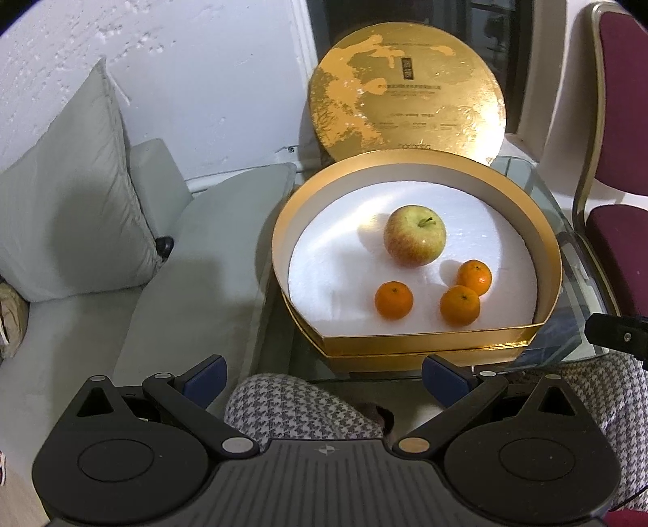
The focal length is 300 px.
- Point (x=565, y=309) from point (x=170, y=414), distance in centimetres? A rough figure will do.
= 47
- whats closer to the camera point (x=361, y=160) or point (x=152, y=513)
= point (x=152, y=513)
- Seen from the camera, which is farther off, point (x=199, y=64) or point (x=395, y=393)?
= point (x=199, y=64)
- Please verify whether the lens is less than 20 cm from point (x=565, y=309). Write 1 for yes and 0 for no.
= 0
